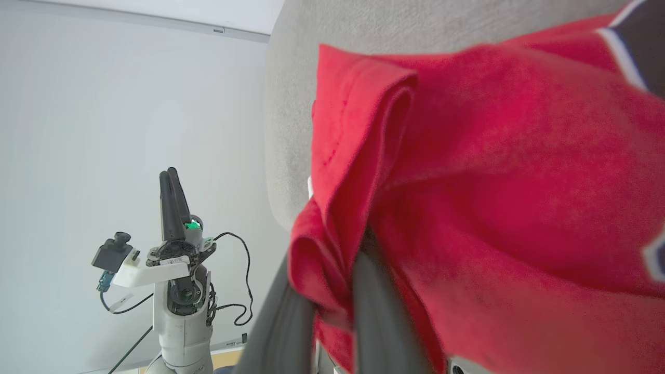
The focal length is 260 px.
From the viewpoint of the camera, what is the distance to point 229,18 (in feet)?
2.707

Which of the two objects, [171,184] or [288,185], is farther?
[288,185]

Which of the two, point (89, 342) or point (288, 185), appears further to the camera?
point (89, 342)

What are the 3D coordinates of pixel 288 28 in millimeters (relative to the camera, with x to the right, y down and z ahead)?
(-81, -291, 467)

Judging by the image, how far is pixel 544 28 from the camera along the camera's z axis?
11.0cm

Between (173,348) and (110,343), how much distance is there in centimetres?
69.1

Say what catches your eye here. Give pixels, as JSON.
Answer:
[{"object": "garment", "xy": [468, 181]}]

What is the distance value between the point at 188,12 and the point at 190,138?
40.8 centimetres

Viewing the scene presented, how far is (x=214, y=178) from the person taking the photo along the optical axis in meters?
0.813

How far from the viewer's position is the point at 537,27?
11.3cm

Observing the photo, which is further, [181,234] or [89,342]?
[89,342]

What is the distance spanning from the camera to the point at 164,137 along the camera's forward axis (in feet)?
2.437

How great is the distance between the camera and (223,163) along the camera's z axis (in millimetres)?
815

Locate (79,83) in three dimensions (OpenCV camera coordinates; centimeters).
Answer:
(-67.6, -27.1, 64.2)

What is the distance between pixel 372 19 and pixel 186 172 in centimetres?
73.9

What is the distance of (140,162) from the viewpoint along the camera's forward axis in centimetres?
72.8

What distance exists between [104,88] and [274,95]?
517 millimetres

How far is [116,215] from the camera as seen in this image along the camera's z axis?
2.365ft
